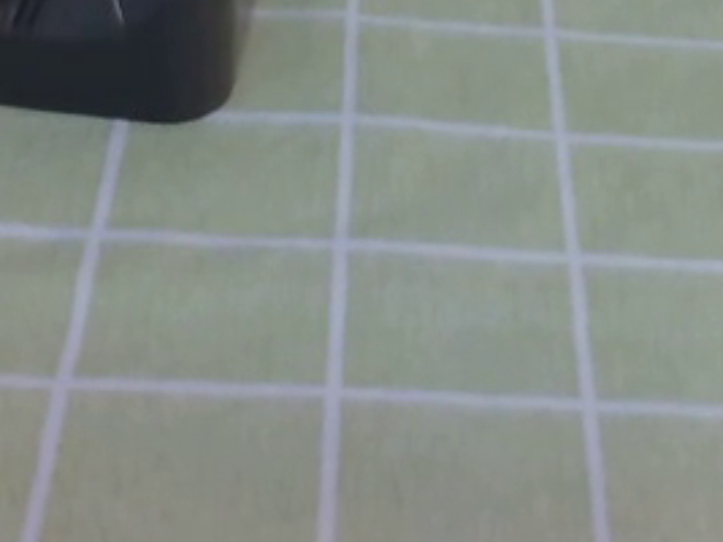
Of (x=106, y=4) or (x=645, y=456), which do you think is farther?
(x=106, y=4)

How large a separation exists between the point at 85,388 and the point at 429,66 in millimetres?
127

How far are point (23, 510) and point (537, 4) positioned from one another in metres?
0.196

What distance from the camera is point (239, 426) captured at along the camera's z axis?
31.8 cm

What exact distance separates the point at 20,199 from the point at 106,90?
33 mm

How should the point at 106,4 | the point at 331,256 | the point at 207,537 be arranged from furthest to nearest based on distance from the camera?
the point at 106,4, the point at 331,256, the point at 207,537

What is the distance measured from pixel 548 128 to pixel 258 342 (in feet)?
0.322

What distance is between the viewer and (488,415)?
325mm

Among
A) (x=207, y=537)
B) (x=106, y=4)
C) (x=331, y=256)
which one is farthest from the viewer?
(x=106, y=4)

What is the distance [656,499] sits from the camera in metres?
0.314

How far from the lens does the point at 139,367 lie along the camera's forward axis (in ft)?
1.071

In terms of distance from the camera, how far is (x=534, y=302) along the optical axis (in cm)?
34.8

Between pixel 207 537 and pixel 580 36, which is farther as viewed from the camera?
pixel 580 36

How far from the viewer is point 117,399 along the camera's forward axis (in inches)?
12.62

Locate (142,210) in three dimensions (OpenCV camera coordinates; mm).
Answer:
(-46, -13, 357)

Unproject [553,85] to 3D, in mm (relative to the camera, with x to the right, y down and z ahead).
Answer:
(47, -46, 402)

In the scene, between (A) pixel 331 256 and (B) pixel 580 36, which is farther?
(B) pixel 580 36

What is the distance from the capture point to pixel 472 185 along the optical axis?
37.3 centimetres

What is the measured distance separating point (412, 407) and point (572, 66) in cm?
12.1

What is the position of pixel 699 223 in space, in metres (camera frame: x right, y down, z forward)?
(0.077, -0.011, 0.371)

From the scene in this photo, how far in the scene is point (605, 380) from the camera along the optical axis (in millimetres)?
335

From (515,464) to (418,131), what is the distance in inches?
3.87

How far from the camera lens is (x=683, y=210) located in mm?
373
